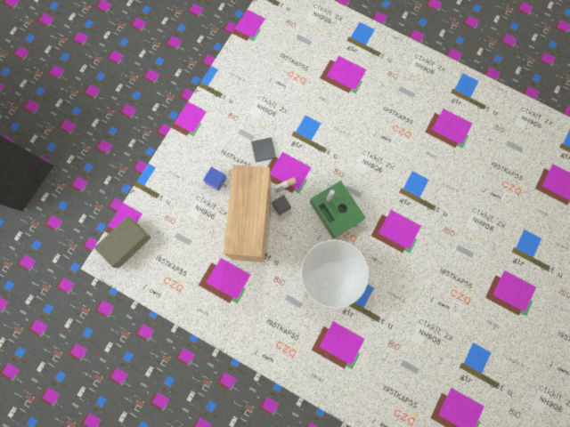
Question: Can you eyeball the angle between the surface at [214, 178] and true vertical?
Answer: 89°

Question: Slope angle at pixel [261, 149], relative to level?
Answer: 0°

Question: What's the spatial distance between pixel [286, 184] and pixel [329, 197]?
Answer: 5 inches

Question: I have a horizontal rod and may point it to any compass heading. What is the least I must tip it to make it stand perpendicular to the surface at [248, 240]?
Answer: 90°

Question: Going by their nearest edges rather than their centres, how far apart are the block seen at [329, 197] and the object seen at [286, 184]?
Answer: 2 inches

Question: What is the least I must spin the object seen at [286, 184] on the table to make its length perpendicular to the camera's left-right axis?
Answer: 62°

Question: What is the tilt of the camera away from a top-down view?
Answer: 11°

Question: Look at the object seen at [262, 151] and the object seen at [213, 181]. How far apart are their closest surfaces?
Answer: 3 inches

